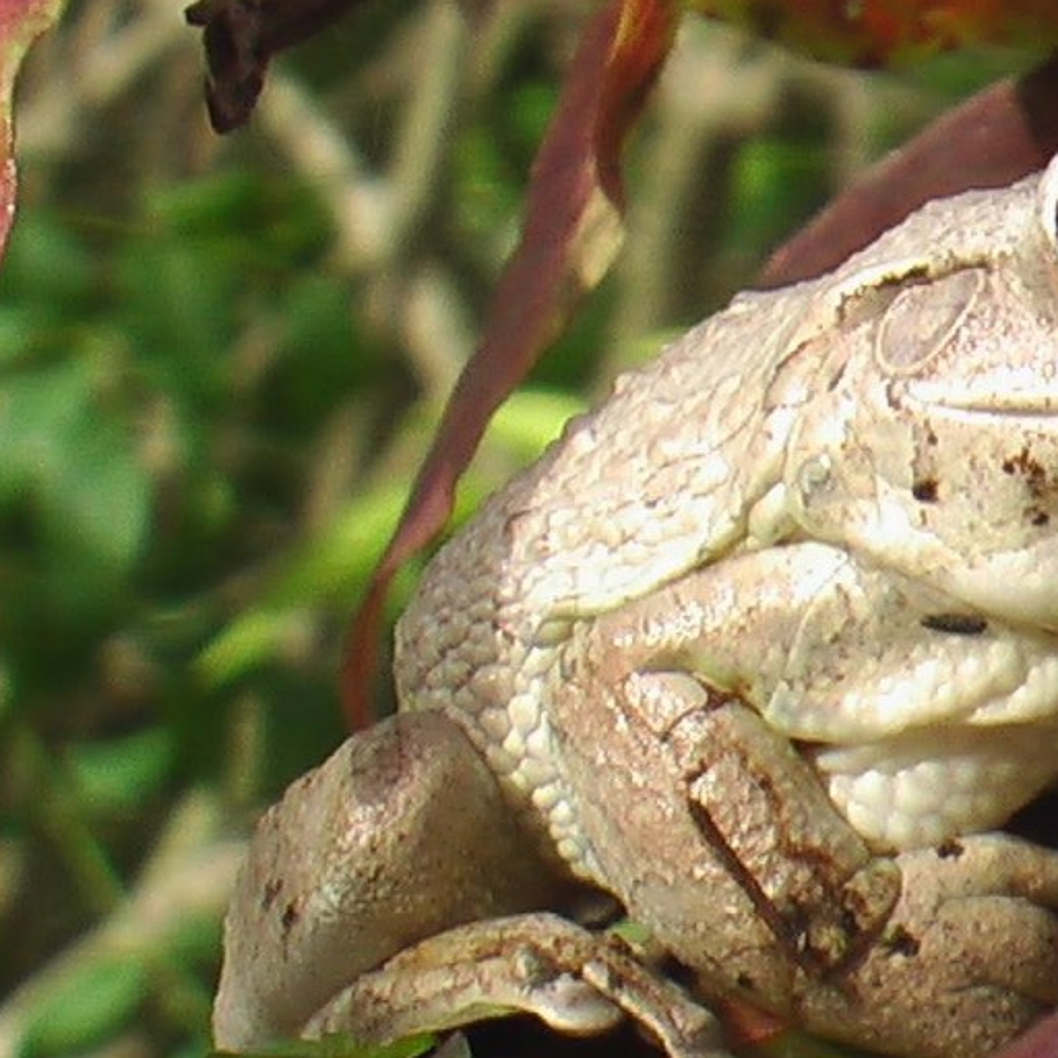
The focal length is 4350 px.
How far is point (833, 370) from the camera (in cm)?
21.4
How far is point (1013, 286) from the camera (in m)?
0.206
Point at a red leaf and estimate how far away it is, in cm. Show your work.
Location: (503, 327)
Endpoints: (350, 722), (616, 5)
Apparent size = sqrt((616 - 350)^2 + (722 - 5)^2) = 765 px
Actual size: about 3.5 cm
Depth = focal length * actual size / apparent size = 4350 * 3.5 / 765 = 19.9 cm
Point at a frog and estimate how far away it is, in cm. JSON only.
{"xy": [901, 606], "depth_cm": 21.1}
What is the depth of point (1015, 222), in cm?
20.5
